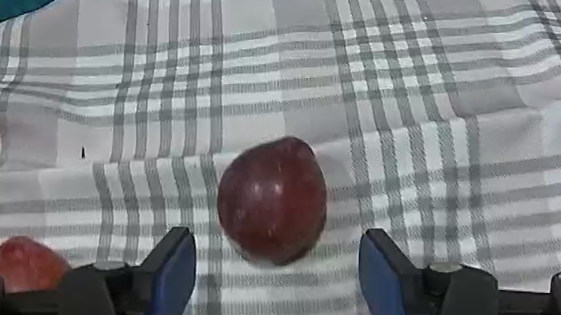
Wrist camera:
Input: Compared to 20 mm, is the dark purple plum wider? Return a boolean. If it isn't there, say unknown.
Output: True
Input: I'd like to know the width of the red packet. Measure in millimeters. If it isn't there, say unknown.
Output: unknown
